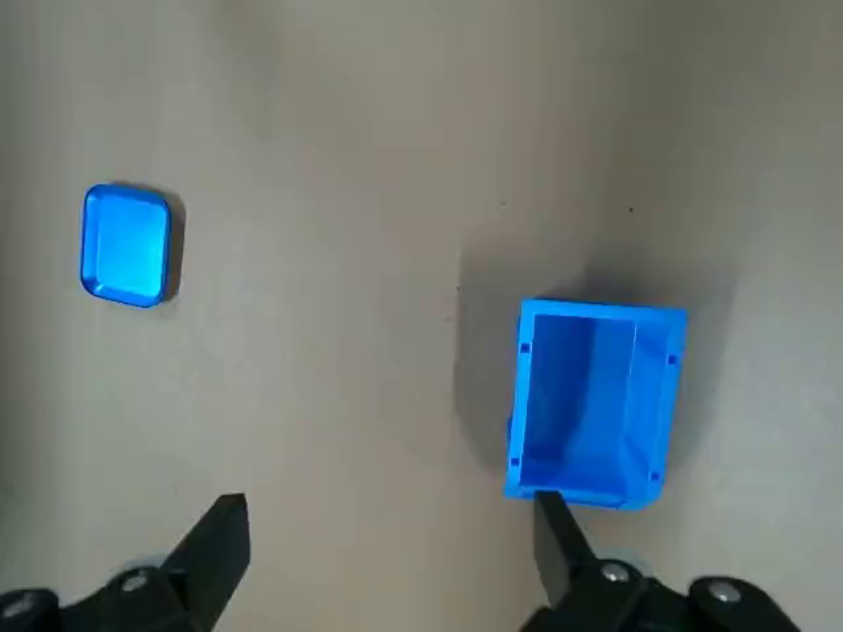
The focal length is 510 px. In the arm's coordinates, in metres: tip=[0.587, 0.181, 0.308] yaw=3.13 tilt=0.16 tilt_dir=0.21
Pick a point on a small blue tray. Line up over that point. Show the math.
Small blue tray: pixel (127, 246)
Where the gripper would land: (468, 328)
Error right in the image ≈ -0.323 m
Error up in the image ≈ 0.075 m
Image right, in the arm's axes = (cos(yaw), sin(yaw)) = (cos(3.13), sin(3.13)) = (-1.000, 0.012)
Image up, in the arm's axes = (-sin(yaw), cos(yaw)) = (-0.012, -1.000)
Move = error right × image right + error up × image up = -0.323 × (-1.000, 0.012) + 0.075 × (-0.012, -1.000) = (0.322, -0.079) m
New position = tip + move = (0.587, 0.181) + (0.322, -0.079) = (0.909, 0.102) m
Length of the move = √(0.322² + (-0.079)²) = 0.332 m
Lined up to begin with (within 0.02 m)? 0.332 ≥ 0.02, so no
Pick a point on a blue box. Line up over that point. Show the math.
Blue box: pixel (593, 402)
Where the gripper would land: (468, 328)
Error right in the image ≈ 0.109 m
Error up in the image ≈ -0.064 m
Image right, in the arm's axes = (cos(yaw), sin(yaw)) = (cos(3.13), sin(3.13)) = (-1.000, 0.012)
Image up, in the arm's axes = (-sin(yaw), cos(yaw)) = (-0.012, -1.000)
Move = error right × image right + error up × image up = 0.109 × (-1.000, 0.012) + (-0.064) × (-0.012, -1.000) = (-0.108, 0.065) m
New position = tip + move = (0.587, 0.181) + (-0.108, 0.065) = (0.479, 0.246) m
Length of the move = √((-0.108)² + 0.065²) = 0.126 m
Lined up to begin with (within 0.02 m)? 0.126 ≥ 0.02, so no
